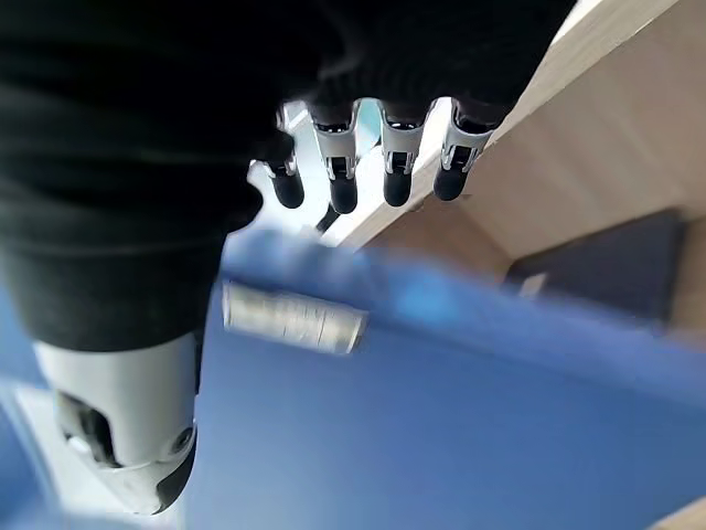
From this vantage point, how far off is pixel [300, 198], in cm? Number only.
16.3
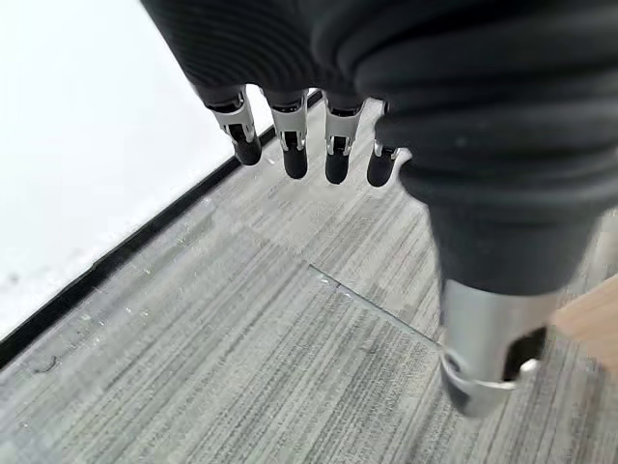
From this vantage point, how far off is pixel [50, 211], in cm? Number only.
52.7
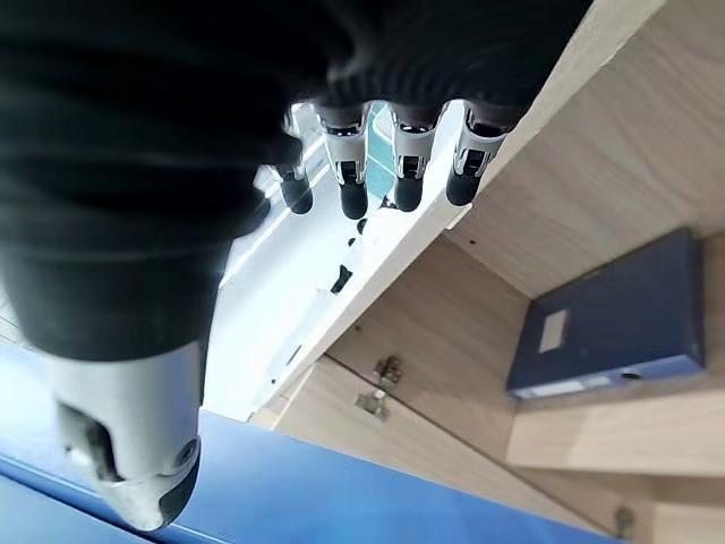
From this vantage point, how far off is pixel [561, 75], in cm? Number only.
16.2
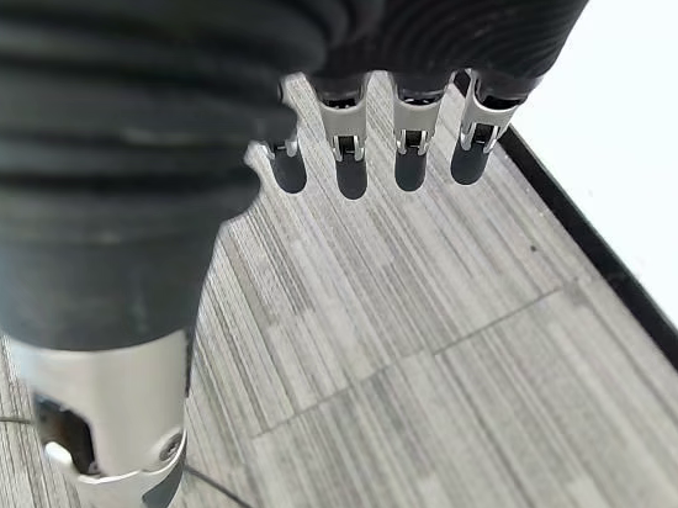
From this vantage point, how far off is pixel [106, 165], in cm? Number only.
7.5
